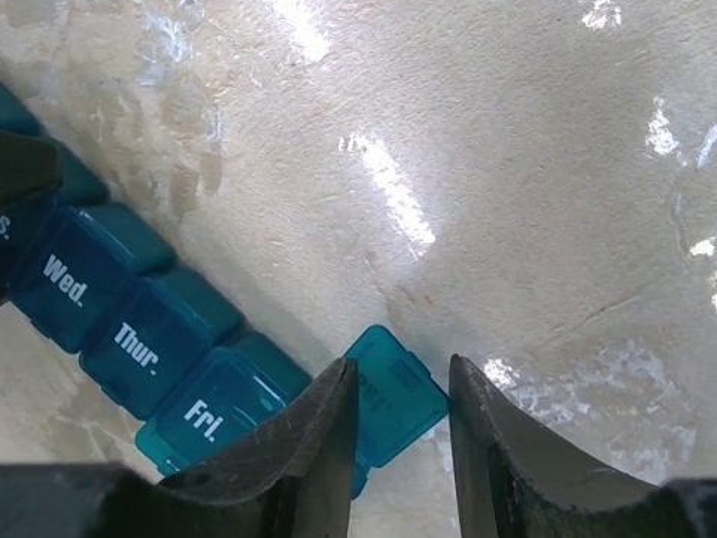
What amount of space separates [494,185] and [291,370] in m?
0.081

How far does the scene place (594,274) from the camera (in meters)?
0.147

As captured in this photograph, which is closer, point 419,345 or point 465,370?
point 465,370

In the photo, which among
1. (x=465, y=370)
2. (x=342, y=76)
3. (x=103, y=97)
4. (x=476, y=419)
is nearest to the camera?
(x=476, y=419)

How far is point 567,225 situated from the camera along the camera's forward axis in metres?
0.146

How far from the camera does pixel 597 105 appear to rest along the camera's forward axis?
136 mm

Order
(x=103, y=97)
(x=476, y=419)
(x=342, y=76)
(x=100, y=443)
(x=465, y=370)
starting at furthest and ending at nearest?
(x=100, y=443), (x=103, y=97), (x=342, y=76), (x=465, y=370), (x=476, y=419)

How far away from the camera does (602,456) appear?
16.0cm

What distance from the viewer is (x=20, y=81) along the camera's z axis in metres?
0.189

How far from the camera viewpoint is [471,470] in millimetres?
98

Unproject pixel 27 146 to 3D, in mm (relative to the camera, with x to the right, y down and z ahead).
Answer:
(-88, -32, 164)

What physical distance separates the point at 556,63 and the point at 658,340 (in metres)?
0.075

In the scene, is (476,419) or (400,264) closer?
(476,419)

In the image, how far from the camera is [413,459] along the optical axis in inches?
7.14

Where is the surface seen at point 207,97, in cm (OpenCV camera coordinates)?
(-4.1, -4.7, 16.9)

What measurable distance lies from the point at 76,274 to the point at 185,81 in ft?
0.207

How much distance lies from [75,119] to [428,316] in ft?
0.401

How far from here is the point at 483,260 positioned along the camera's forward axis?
156mm

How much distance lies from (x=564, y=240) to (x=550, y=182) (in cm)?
1.5

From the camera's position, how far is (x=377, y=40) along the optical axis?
5.86 inches

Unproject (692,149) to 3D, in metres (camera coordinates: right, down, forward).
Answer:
(0.078, -0.028, 0.131)

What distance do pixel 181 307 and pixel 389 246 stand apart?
61mm

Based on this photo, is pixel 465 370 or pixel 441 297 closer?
pixel 465 370
